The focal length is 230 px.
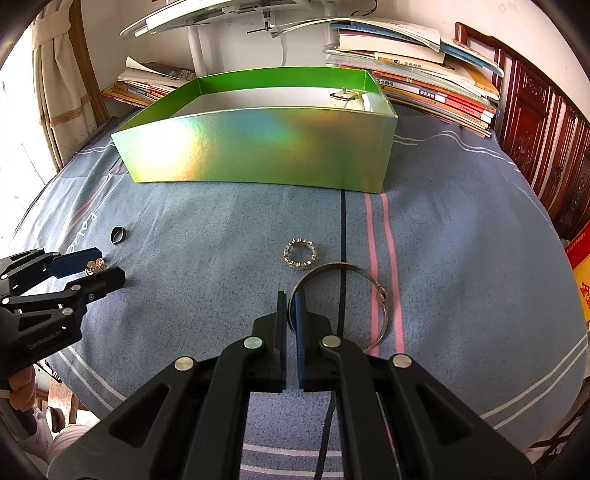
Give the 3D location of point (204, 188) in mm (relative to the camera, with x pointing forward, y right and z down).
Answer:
(205, -85, -50)

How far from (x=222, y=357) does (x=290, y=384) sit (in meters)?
0.06

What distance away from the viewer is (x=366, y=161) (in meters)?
0.16

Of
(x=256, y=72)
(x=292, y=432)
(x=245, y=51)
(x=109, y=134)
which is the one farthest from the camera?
(x=245, y=51)

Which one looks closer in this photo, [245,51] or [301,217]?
[301,217]

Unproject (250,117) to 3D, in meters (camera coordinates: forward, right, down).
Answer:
(0.148, -0.031, -0.090)

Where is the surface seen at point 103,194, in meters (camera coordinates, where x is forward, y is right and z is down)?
(0.229, -0.261, -0.063)

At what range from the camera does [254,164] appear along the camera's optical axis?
0.18 metres

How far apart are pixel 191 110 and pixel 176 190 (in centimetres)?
18.7

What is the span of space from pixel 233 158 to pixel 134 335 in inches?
6.34

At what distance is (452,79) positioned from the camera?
0.734 ft

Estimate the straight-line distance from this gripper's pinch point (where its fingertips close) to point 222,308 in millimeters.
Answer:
45

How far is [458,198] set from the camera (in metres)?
0.18

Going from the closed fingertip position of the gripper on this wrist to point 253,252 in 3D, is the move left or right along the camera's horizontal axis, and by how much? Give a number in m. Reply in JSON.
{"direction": "left", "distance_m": 0.028}

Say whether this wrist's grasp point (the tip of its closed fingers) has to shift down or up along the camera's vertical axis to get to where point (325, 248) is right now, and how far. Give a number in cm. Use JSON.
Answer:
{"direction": "up", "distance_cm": 3.1}

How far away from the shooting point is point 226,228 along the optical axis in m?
0.17

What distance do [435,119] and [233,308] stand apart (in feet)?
1.27

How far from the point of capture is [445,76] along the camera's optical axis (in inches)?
8.88

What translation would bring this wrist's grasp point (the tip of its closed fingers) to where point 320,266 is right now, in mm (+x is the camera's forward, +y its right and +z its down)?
(18, 17, -19)

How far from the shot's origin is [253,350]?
73mm

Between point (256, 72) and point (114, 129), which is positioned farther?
point (114, 129)

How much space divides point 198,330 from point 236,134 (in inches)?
5.68

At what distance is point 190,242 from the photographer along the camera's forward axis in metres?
0.17

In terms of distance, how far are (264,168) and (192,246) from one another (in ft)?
0.29

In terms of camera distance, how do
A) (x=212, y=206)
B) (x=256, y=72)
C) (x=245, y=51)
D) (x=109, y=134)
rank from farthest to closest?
(x=245, y=51), (x=109, y=134), (x=256, y=72), (x=212, y=206)

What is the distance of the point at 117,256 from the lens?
163mm

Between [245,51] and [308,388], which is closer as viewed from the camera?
[308,388]
